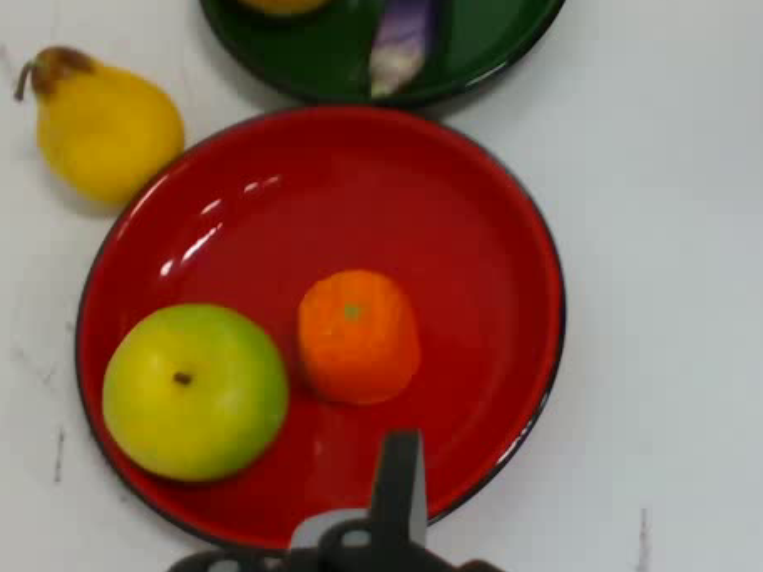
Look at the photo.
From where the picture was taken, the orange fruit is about 476 millimetres away.
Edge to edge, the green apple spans 83 millimetres.
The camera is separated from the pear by 519 millimetres.
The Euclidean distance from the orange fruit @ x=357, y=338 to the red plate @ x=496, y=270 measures 89 millimetres.
